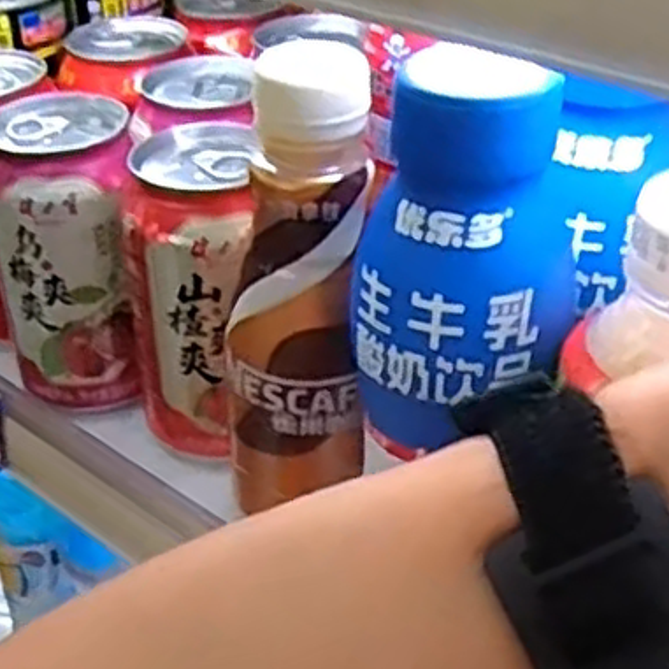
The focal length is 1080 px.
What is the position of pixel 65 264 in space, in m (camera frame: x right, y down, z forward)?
(-0.099, -0.026, 0.398)

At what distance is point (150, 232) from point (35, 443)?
9.56 inches

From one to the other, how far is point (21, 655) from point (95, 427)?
23.5 cm

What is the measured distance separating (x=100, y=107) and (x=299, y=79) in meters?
0.152

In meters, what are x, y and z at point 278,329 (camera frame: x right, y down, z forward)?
(-0.017, -0.001, 0.334)

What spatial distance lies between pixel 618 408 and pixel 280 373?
14.9 centimetres

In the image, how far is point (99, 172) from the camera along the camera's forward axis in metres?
0.393

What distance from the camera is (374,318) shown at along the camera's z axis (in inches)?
11.15

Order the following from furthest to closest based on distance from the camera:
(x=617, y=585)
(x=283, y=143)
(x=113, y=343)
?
(x=113, y=343)
(x=283, y=143)
(x=617, y=585)

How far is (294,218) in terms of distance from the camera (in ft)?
1.031

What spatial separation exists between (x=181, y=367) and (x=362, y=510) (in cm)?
19.4

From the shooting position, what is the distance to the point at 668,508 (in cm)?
20.1

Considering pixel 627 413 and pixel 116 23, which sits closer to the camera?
pixel 627 413

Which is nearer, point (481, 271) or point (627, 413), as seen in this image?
point (627, 413)

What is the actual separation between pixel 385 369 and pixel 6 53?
0.840ft

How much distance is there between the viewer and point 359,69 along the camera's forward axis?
311 mm

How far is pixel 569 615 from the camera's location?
20.0cm

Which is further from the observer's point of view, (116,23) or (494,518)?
(116,23)

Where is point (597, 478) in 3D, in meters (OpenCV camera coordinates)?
(0.049, 0.027, 0.201)

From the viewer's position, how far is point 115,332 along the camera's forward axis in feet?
1.372

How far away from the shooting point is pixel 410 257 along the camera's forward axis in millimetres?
273

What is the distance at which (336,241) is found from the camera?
12.64 inches

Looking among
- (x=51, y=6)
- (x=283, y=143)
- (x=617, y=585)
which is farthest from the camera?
(x=51, y=6)
